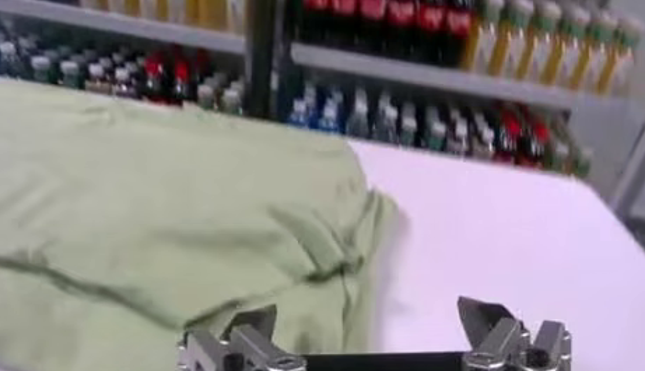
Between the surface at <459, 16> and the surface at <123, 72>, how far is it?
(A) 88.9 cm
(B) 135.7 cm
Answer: (A) 88.9 cm
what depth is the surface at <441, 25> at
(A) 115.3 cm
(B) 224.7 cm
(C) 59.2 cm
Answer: (A) 115.3 cm
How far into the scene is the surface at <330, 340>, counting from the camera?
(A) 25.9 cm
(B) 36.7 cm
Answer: (A) 25.9 cm
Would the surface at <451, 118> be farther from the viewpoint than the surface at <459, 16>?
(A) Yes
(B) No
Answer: (A) Yes
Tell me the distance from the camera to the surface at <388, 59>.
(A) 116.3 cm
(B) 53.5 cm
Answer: (A) 116.3 cm
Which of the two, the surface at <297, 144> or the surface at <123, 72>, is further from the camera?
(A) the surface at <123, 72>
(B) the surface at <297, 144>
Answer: (A) the surface at <123, 72>
